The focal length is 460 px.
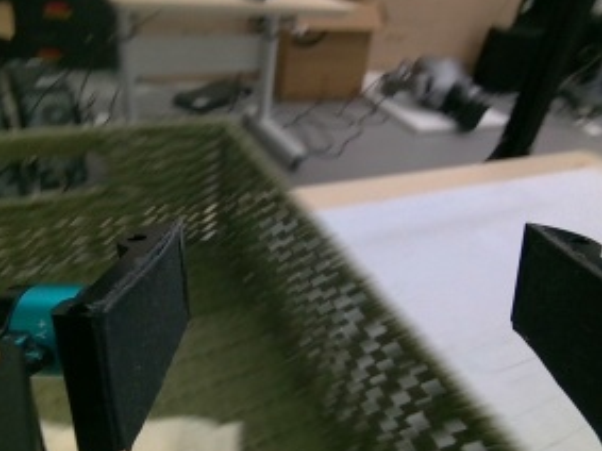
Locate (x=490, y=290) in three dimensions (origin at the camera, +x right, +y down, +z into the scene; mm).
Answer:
(173, 59, 417)

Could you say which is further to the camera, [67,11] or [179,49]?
[67,11]

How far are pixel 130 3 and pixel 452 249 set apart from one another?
3.811ft

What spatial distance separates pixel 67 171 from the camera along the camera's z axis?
61.09 inches

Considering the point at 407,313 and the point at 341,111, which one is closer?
the point at 407,313

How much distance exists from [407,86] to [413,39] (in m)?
0.58

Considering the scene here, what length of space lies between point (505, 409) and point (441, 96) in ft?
8.05

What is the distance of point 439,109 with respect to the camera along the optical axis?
2.57 meters

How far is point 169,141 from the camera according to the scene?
0.34m

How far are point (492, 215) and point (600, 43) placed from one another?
360.2 cm

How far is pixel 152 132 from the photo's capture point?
0.33m

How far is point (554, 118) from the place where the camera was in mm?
2900

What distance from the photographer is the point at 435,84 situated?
2534mm

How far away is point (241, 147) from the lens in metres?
0.32

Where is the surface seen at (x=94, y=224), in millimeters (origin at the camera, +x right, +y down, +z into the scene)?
(-155, -1, 348)

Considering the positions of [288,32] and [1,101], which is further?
[288,32]

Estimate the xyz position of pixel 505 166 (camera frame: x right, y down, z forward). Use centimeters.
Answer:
(29.8, -8.5, 66.8)

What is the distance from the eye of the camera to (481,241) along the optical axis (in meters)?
0.48

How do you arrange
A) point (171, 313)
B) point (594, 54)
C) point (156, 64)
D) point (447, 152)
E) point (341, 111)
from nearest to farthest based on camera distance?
point (171, 313) → point (156, 64) → point (447, 152) → point (341, 111) → point (594, 54)

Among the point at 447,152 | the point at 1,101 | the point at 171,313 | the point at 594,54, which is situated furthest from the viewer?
the point at 594,54

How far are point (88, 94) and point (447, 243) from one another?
7.356ft

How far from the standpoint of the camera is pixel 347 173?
6.421 feet

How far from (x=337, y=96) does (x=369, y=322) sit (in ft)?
8.39
